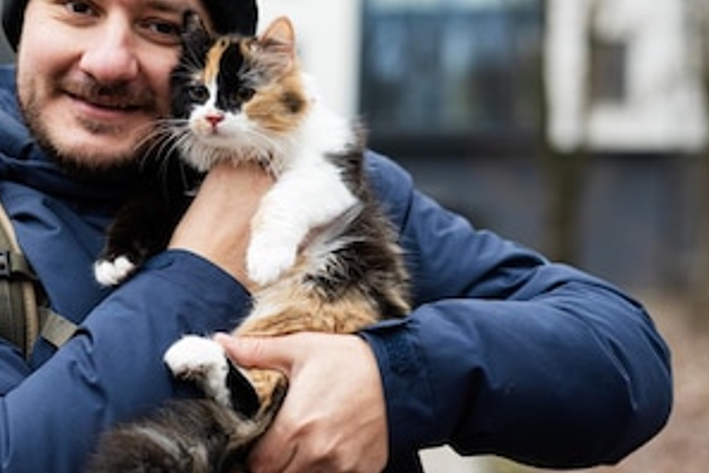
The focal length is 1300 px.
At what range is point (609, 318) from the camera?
2393 millimetres

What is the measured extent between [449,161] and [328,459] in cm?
3657

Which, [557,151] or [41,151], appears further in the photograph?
[557,151]

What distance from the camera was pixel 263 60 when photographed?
116 inches

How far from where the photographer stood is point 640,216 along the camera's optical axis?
38.1 metres

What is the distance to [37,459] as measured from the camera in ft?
6.00

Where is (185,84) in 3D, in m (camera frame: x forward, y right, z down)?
(2.59, -0.34, -0.30)

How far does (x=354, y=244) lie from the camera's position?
2.73 metres

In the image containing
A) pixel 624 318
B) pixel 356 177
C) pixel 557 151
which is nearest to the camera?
pixel 624 318

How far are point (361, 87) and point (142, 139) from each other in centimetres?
3625

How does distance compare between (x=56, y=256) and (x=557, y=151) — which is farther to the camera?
(x=557, y=151)

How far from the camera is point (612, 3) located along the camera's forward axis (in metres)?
36.4

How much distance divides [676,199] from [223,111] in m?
36.4

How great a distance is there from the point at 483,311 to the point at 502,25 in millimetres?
36595

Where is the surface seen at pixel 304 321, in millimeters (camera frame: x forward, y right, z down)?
(2517, -97, 164)

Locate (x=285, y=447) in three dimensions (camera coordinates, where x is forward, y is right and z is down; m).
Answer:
(2.04, -0.11, 0.33)

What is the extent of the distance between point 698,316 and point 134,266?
21.4m

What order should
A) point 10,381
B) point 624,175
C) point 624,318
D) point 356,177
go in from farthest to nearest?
point 624,175 → point 356,177 → point 624,318 → point 10,381

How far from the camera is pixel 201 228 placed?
7.80ft

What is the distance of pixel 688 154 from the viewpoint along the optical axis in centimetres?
3728

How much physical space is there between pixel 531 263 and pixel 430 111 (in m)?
35.8

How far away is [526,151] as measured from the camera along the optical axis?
37.9 meters
